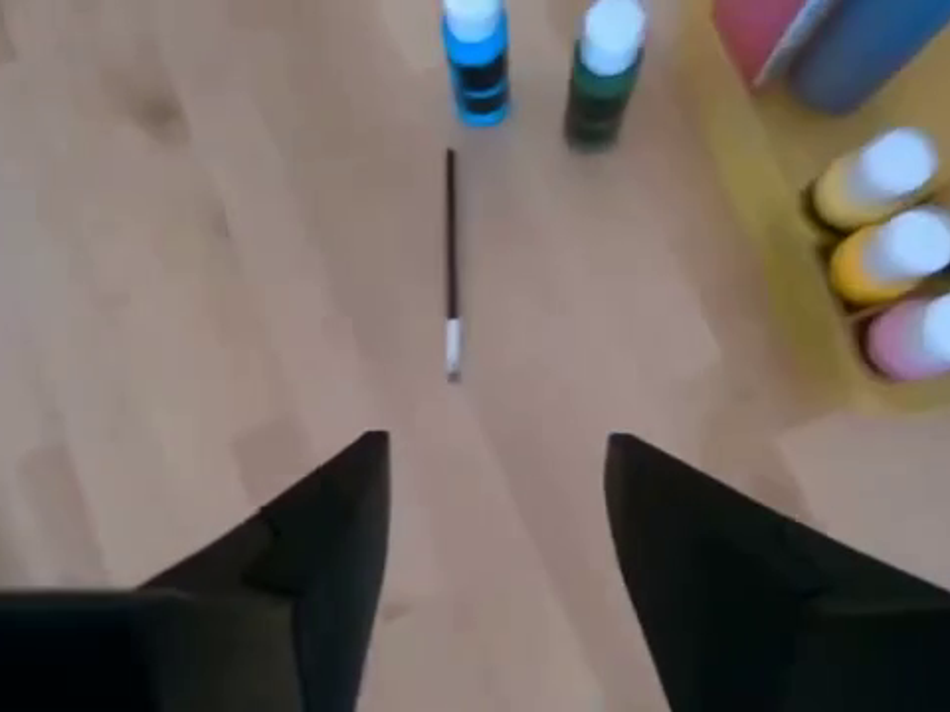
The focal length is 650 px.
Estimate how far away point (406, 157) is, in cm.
39.1
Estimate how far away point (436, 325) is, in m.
0.374
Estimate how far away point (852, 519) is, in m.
0.335
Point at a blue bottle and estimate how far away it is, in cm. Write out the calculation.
Pixel: (477, 56)
Opposite edges: (450, 63), (507, 63)
Size in the image = 507 - 450 = 57 px
Real size ≈ 3.0 cm
Depth = focal length * real size / size in the image = 650 * 3.0 / 57 = 34.2 cm
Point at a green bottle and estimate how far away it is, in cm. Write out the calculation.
Pixel: (600, 74)
Opposite edges: (572, 69), (637, 78)
Size in the image = sqrt((637 - 572)^2 + (78 - 69)^2) = 66 px
Real size ≈ 3.1 cm
Depth = focal length * real size / size in the image = 650 * 3.1 / 66 = 30.5 cm
